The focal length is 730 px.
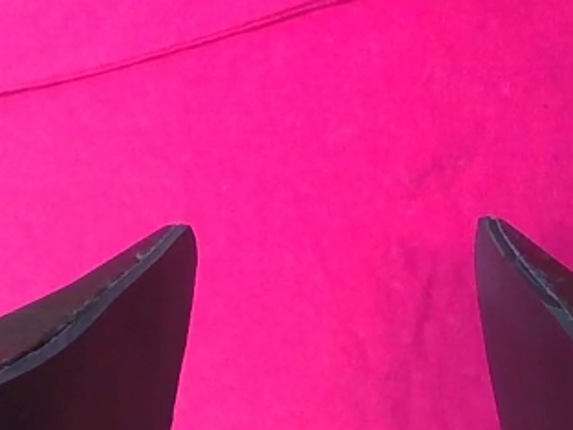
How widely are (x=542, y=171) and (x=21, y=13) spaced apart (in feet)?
0.895

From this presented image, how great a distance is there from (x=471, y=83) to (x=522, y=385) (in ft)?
0.521

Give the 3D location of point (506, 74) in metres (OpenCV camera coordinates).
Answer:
(0.076, -0.048, 0.240)

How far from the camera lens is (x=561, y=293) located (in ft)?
0.324

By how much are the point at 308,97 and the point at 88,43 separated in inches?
4.95

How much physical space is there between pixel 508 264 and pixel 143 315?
0.059 metres

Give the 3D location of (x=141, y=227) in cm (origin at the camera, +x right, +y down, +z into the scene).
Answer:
(-6.5, 0.5, 33.8)

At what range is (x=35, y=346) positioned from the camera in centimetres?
8.9

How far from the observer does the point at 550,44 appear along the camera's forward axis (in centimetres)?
23.1

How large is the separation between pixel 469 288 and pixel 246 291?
0.319ft

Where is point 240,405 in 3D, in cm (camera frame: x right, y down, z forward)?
(-1.8, 7.8, 31.3)

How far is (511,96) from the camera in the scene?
24.0 centimetres

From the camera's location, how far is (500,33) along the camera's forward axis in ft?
0.788

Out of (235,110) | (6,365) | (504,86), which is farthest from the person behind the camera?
(235,110)

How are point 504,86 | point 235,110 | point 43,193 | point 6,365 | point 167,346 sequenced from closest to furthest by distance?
1. point 6,365
2. point 167,346
3. point 504,86
4. point 235,110
5. point 43,193

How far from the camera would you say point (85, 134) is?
35.5cm

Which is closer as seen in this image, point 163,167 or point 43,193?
point 163,167

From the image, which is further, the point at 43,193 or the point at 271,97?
the point at 43,193

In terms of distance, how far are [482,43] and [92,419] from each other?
19.3 centimetres

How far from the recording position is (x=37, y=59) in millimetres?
369

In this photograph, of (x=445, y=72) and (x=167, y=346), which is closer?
(x=167, y=346)

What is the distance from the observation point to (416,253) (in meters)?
0.264

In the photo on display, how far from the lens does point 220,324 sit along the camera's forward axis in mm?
316
